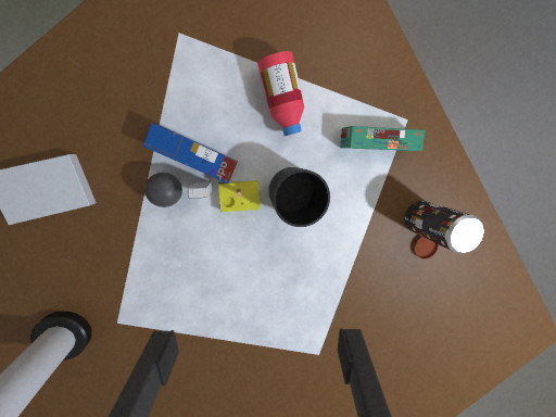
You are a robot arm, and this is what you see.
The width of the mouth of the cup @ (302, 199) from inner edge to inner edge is 83 millimetres.
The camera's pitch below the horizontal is 74°.
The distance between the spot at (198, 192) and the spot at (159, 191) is 61 millimetres.
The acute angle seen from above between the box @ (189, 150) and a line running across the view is 25°.
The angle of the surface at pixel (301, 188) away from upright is 90°.
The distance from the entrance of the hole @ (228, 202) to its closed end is 7 millimetres.
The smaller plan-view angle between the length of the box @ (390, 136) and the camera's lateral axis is 2°.
